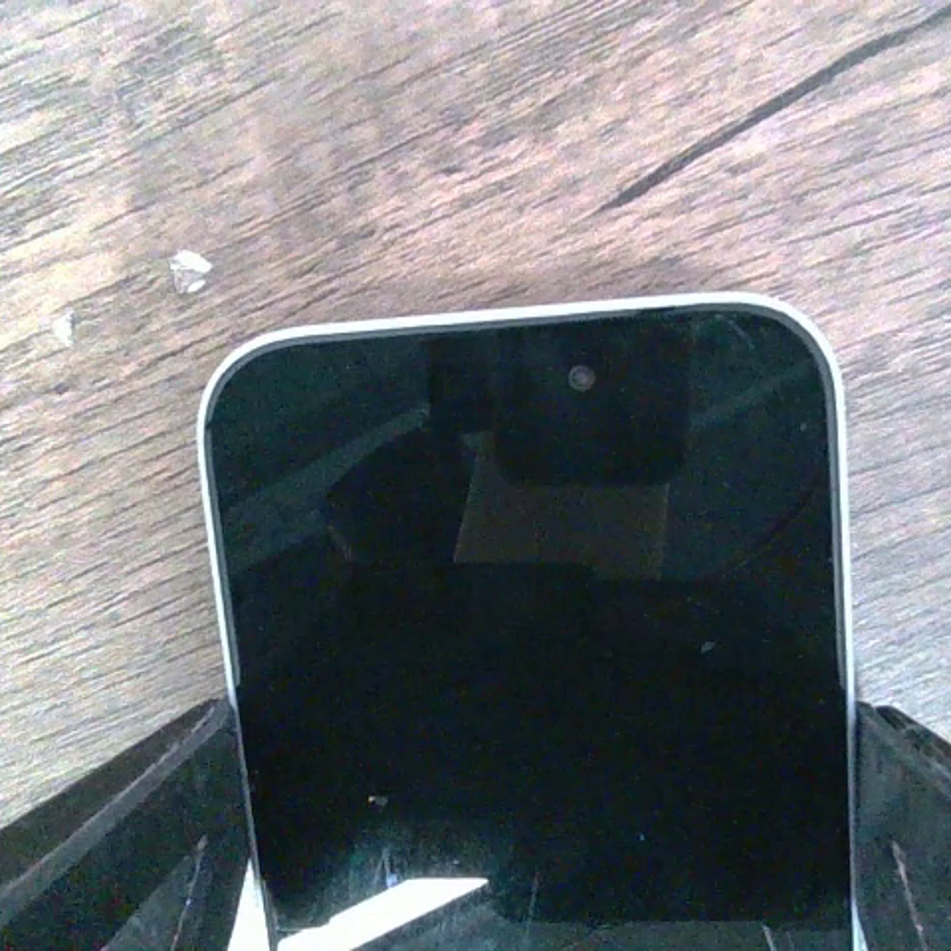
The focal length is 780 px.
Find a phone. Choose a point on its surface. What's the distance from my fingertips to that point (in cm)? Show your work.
Where the fingertips would meet: pixel (549, 754), depth ≈ 9.5 cm
Phone: pixel (529, 555), depth ≈ 9.3 cm
Forward = object depth - fingertip depth = 9.3 - 9.5 = -0.2 cm
Right of the fingertips ≈ -0.2 cm
Down from the fingertips ≈ -2.5 cm
Straight-line distance = √(forward² + right² + down²) = √((-0.2)² + (-0.2)² + (-2.5)²) = 2.5 cm
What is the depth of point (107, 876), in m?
0.06
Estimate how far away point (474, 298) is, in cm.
9.4
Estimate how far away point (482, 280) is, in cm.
9.4
